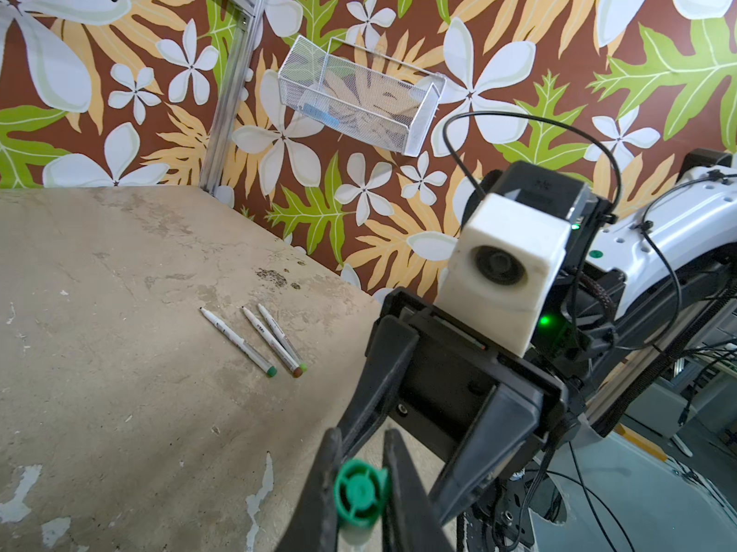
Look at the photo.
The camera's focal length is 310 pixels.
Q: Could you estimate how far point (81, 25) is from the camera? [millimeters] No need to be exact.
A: 434 mm
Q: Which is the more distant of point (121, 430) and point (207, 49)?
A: point (207, 49)
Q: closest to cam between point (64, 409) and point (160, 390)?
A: point (64, 409)
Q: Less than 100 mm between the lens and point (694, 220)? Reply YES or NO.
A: NO
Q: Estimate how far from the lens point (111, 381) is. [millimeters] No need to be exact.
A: 277 mm
